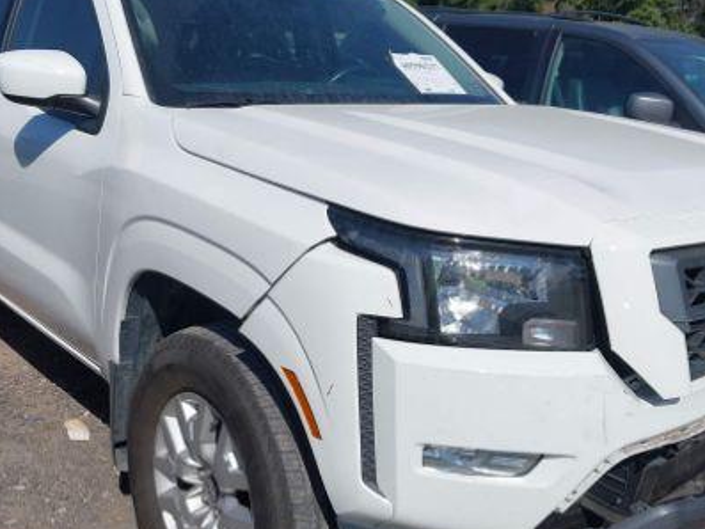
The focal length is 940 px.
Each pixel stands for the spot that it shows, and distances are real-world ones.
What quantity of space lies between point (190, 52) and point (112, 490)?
1612 mm

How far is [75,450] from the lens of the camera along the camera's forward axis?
375 centimetres

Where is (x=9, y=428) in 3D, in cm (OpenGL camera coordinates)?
(-141, -67, -390)

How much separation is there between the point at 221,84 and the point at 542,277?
142 cm

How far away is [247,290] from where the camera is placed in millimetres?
2287

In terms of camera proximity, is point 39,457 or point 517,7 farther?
point 517,7

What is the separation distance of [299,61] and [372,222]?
4.59 ft

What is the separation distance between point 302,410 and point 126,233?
2.99 ft

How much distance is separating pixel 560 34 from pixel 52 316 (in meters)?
4.28

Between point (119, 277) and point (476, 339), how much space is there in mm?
1255

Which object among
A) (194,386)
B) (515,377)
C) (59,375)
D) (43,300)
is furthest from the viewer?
(59,375)

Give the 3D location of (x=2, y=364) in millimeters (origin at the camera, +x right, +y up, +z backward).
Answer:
(-1694, -484, -4564)

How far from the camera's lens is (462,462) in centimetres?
205

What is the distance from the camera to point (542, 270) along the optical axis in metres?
2.04

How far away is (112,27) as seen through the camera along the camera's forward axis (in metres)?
3.03

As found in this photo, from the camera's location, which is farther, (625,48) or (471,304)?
(625,48)

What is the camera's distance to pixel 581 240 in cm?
201

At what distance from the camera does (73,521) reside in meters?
3.27

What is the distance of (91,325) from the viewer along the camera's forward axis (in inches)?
121

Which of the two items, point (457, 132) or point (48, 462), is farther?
point (48, 462)

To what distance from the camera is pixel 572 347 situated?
2041 mm

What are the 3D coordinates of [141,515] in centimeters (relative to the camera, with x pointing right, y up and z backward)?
(-63, -74, -284)

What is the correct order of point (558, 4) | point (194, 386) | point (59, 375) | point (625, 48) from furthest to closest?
point (558, 4), point (625, 48), point (59, 375), point (194, 386)
